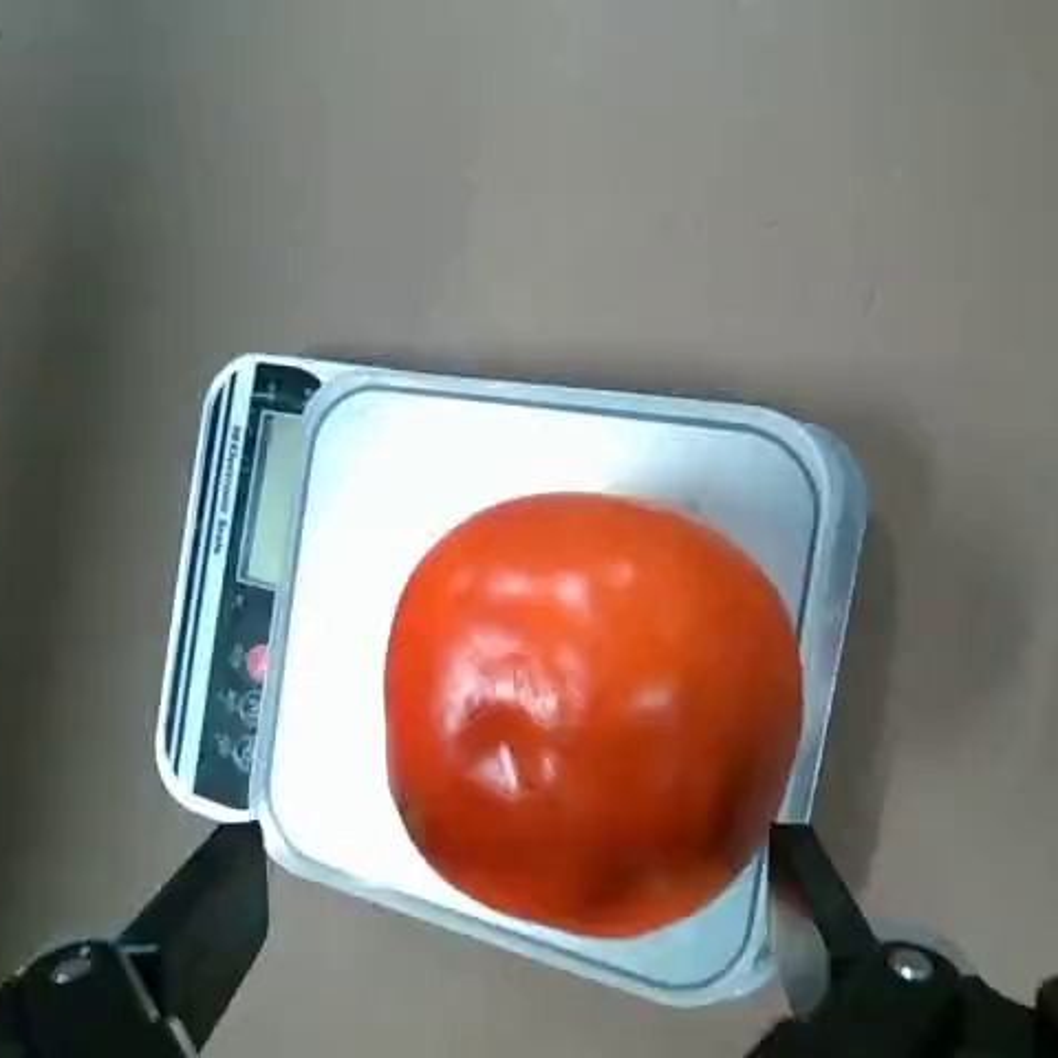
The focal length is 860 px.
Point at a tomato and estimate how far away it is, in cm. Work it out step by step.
Position in the image: (594, 666)
Endpoints: (536, 920), (640, 503)
Apparent span = √((640 - 536)² + (920 - 503)²) = 430 px
Physical span ≈ 7.8 cm
Depth = focal length · physical span / apparent span = 860 · 7.8 / 430 = 15.6 cm
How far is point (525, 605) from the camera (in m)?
0.149
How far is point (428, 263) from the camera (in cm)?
26.8
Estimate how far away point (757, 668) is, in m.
0.154
